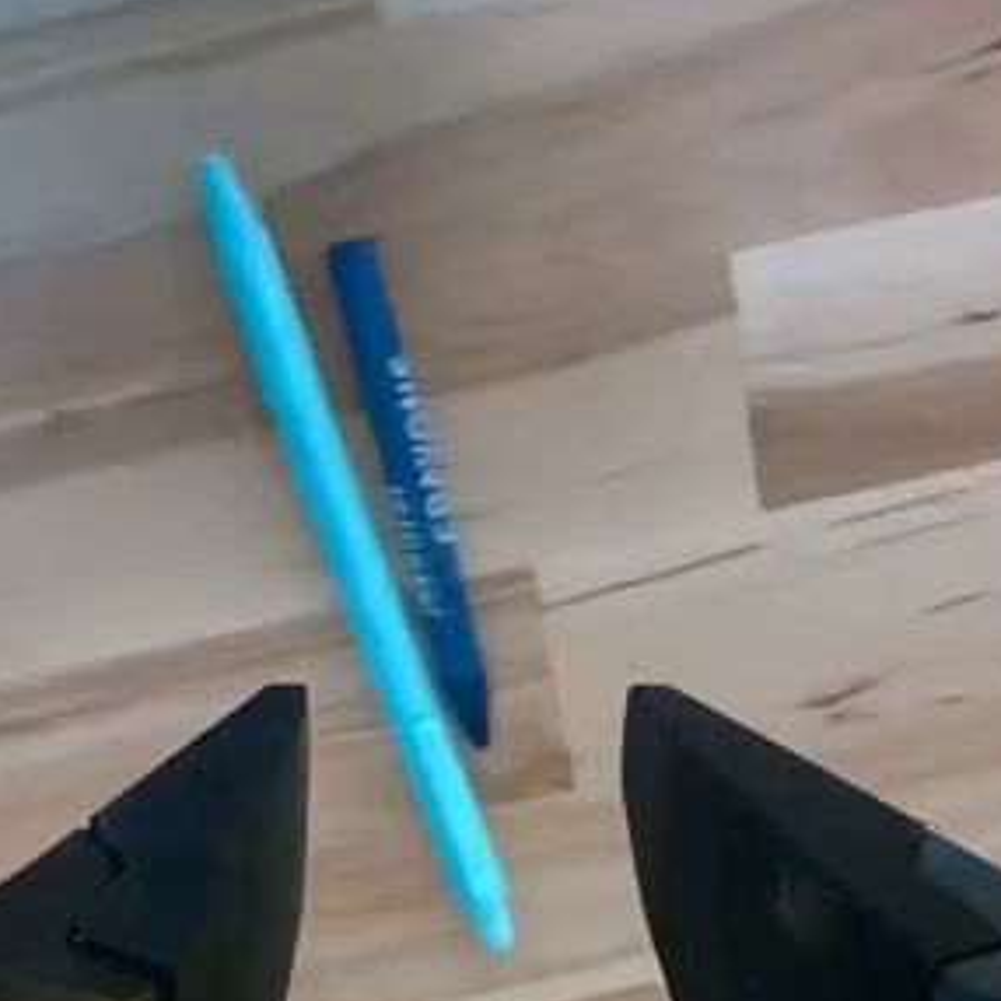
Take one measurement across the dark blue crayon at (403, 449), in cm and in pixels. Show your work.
Actual span ≈ 9.1 cm
Endpoints: (351, 239), (479, 751)
Span in the image = √((479 − 351)² + (751 − 239)²) = 528 px
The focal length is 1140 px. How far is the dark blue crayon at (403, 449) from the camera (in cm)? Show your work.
Depth = focal length × actual span ÷ span in the image = 1140 × 9.1 ÷ 528 = 19.6 cm
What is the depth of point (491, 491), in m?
0.193
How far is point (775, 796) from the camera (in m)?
0.081
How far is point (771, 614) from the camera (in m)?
0.202
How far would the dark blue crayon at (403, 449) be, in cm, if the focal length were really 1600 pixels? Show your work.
Depth = focal length × actual span ÷ span in the image = 1600 × 9.1 ÷ 528 = 27.6 cm
